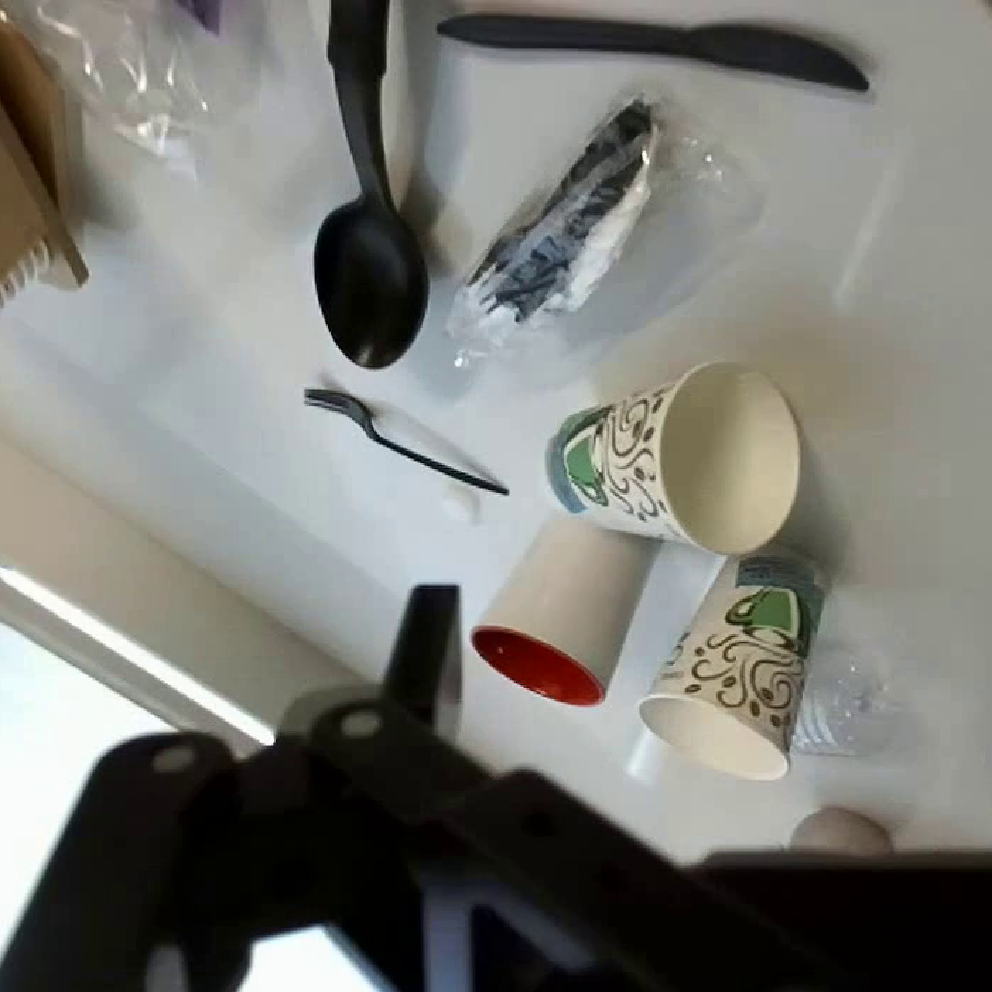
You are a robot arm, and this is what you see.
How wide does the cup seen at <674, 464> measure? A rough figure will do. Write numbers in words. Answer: Eight centimetres
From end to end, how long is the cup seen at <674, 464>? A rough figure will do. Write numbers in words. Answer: Twelve centimetres
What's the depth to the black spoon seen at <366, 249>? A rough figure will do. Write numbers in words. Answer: Fifty centimetres
